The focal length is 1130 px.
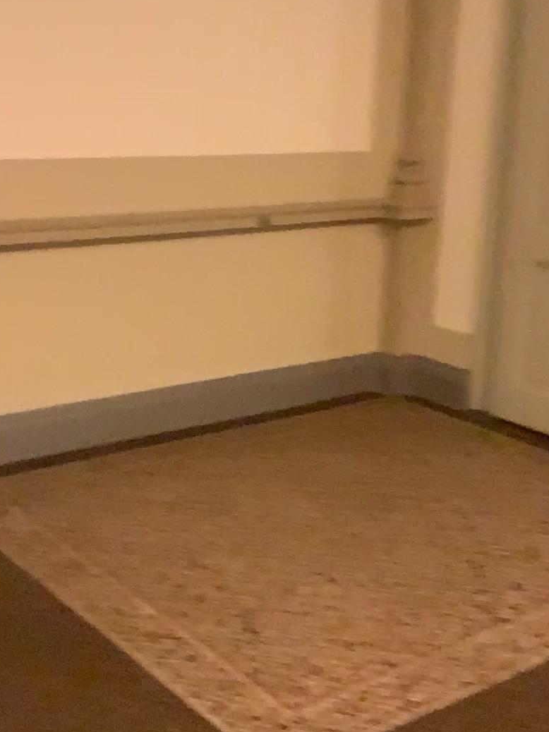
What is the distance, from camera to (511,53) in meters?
4.48

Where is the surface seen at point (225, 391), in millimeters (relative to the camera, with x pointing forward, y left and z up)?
(4835, 209, -112)

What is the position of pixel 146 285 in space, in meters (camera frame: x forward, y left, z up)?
(4.56, 0.52, 0.32)

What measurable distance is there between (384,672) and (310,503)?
115 centimetres

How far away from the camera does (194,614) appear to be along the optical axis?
308 centimetres

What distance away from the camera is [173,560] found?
3409mm

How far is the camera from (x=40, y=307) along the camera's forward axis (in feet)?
14.1

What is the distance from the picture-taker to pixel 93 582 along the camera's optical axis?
3.26 meters

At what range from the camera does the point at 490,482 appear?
4134 mm

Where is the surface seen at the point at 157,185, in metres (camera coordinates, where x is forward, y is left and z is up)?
(4.46, 0.46, 0.71)

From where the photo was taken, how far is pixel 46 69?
409 centimetres

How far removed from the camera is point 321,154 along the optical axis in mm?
4965

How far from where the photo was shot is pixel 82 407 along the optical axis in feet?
14.7
